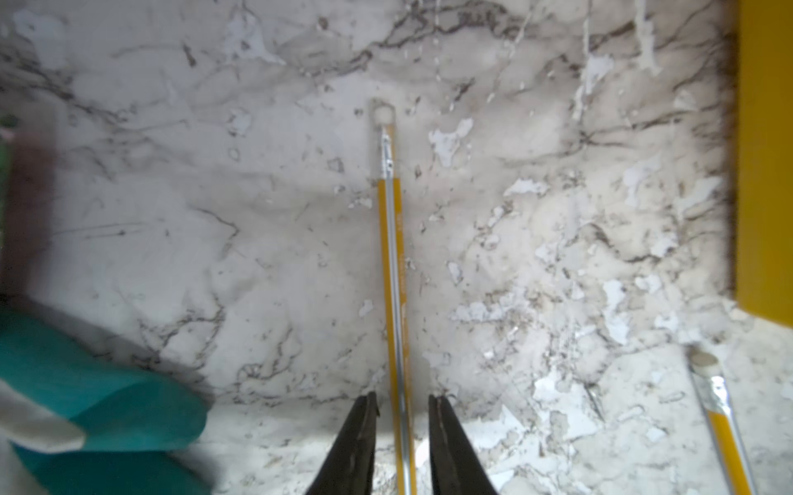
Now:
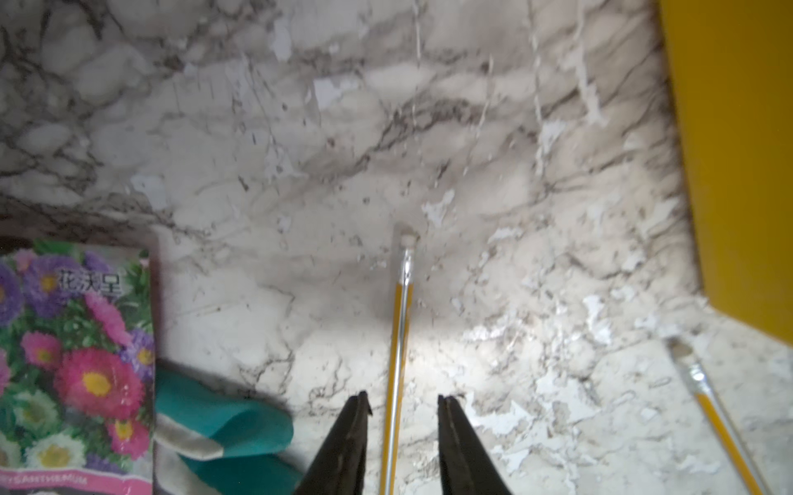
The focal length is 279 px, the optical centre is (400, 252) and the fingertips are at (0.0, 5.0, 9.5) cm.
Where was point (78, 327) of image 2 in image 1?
out of view
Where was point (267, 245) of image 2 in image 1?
[211, 150]
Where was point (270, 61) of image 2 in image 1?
out of view
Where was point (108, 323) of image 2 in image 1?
out of view
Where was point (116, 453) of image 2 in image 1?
out of view
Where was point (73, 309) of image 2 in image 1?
out of view
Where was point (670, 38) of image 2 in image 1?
out of view
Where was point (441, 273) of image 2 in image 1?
[440, 226]
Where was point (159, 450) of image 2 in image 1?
out of view
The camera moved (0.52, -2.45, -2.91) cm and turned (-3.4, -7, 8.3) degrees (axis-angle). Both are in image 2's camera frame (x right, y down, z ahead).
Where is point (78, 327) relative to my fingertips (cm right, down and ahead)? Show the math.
Match in image 1: out of view, so can't triangulate
Depth by eye ≈ 11.9 cm
Right of the camera ≈ -13.8 cm
Down from the camera ≈ 3.0 cm
Offset = (right, down, depth) - fingertips = (-13.8, 3.0, 11.9) - (0.0, 5.0, 9.5) = (-13.8, -2.0, 2.4) cm
Is that point where the fingertips would close? no
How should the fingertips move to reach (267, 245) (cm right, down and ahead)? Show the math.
Match in image 1: (211, 150)
Lens distortion: small
Corrected for the turn = (211, 150) rotated by (3.4, 7, -8.3) degrees = (241, 164)
Parallax in y = 164 - 245 = -81 px
Pixels from centre = 164 - 252 = -88 px
Depth = (focal length * move down - pixels from centre * move ahead) / parallax = (279 * (-2.45) - (-88) * (-2.91)) / (-81) = (-683.55 - 256.08) / (-81) = -939.63 / (-81) = 11.6 cm
Right of the camera = (x - centre x) * depth / focal length = (267 - 400) * 11.6 / 279 = -5.5 cm
Down from the camera = (y - centre y) * depth / focal length = (245 - 252) * 11.6 / 279 = -0.3 cm
Offset = (right, down, depth) - fingertips = (-5.5, -0.3, 11.6) - (0.0, 5.0, 9.5) = (-5.5, -5.3, 2.1) cm
Is that point where the fingertips would close? no
